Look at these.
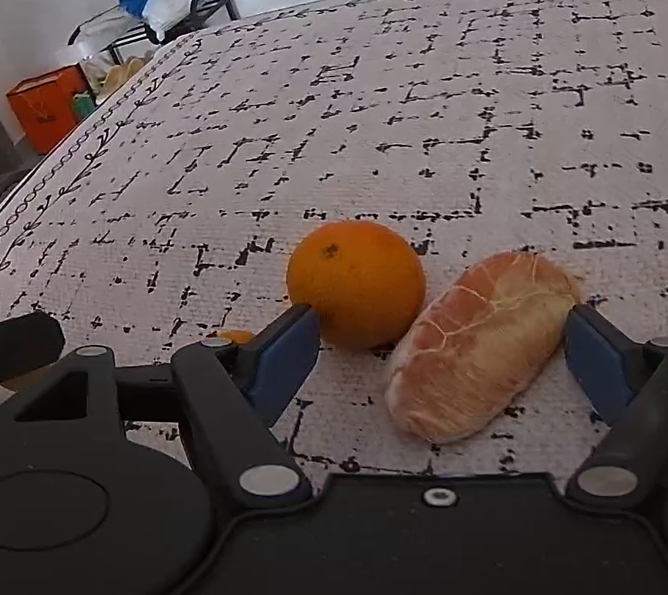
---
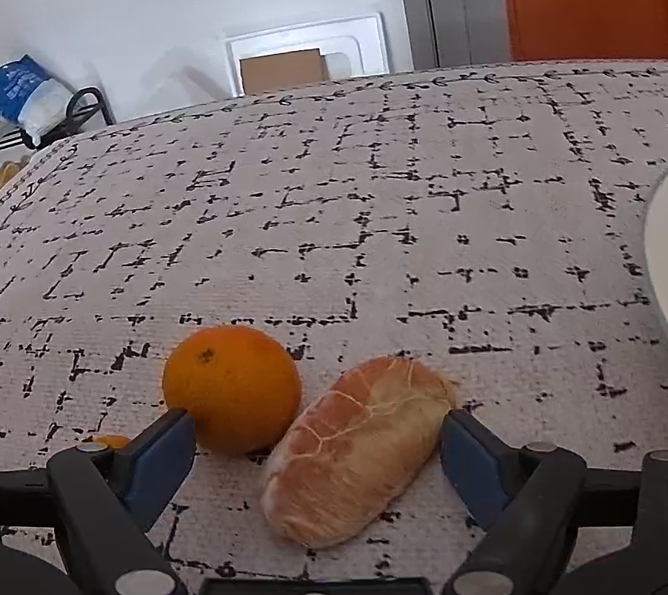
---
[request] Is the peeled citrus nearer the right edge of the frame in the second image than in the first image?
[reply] no
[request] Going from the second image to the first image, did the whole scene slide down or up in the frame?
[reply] up
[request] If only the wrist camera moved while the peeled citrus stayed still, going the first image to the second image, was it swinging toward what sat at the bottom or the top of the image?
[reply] the top
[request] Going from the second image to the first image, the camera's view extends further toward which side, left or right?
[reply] left
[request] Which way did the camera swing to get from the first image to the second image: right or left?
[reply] right
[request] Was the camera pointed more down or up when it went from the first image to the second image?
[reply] up
